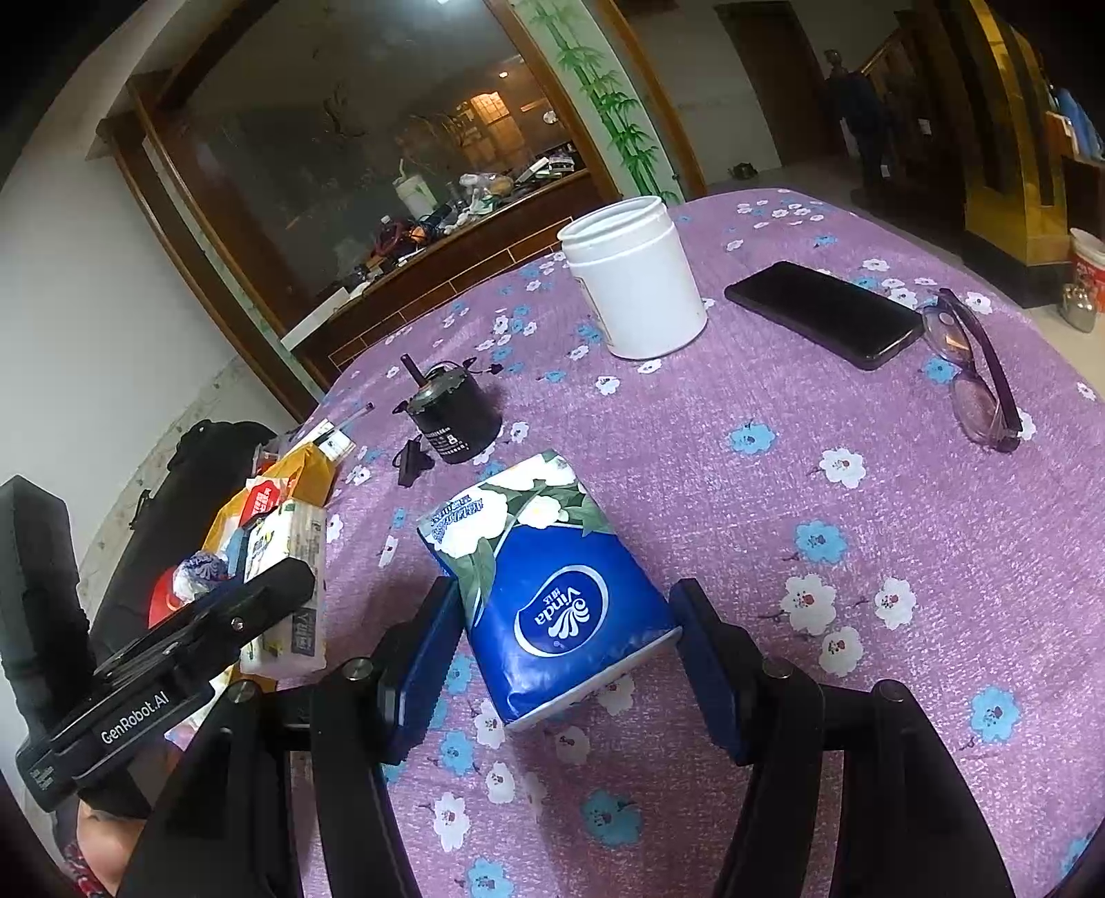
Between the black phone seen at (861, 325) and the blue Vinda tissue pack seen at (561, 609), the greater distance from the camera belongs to the black phone.
